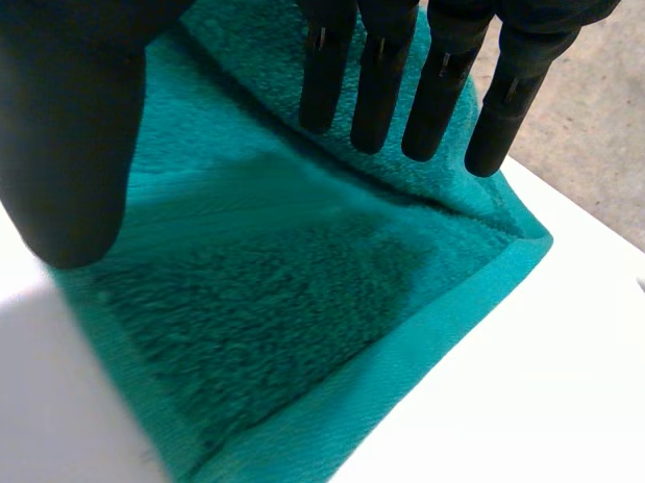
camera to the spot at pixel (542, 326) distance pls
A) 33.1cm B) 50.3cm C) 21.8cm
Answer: C)
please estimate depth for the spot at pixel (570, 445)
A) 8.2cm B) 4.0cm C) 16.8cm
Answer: C)
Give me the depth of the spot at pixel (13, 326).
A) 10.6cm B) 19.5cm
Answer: A)
